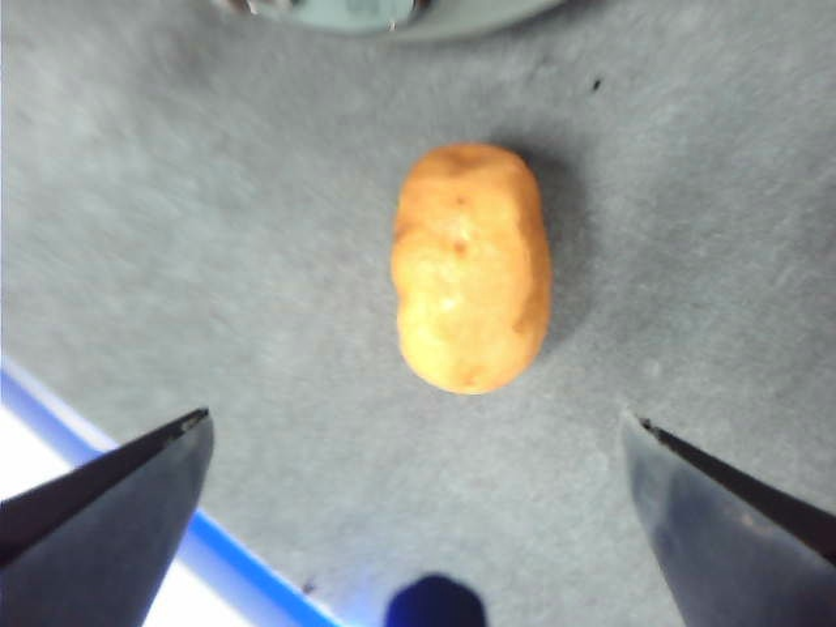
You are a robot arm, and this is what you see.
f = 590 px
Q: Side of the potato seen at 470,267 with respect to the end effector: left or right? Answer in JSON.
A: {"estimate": "right"}
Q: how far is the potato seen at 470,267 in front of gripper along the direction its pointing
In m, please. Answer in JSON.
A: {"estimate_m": 0.075}
